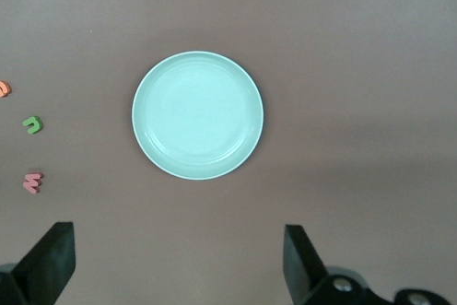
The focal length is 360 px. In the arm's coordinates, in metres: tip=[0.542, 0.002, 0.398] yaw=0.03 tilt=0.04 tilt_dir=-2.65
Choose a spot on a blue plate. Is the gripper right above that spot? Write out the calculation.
Blue plate: pixel (198, 106)
Where the gripper would land: (205, 107)
Offset right in the image ≈ -0.011 m
Offset up in the image ≈ 0.001 m
Image right, in the arm's axes = (cos(yaw), sin(yaw)) = (cos(0.03), sin(0.03)) = (1.000, 0.030)
Image up, in the arm's axes = (-sin(yaw), cos(yaw)) = (-0.030, 1.000)
Move = offset right × image right + offset up × image up = -0.011 × (1.000, 0.030) + 0.001 × (-0.030, 1.000) = (-0.011, 0.001) m
Goal = tip + move = (0.542, 0.002) + (-0.011, 0.001) = (0.531, 0.003) m
Distance to move = √((-0.011)² + 0.001²) = 0.011 m
Lined up (within 0.02 m)? 0.011 < 0.02, so yes
